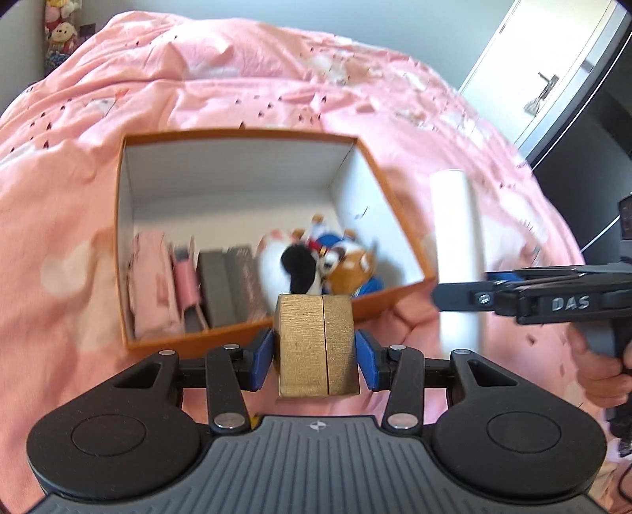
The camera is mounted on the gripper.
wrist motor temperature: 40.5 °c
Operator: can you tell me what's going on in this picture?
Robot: a gripper holds a small gold box in front of an open box of pouches and plush toys on a pink bed, with a hand and another gripper on the right.
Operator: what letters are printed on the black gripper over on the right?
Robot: das
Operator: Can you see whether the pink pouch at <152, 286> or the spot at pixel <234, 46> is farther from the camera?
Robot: spot at pixel <234, 46>
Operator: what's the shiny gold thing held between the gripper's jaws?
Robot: it's a small gold box.
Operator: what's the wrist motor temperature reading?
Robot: the wrist motor is at 40.5 °c.
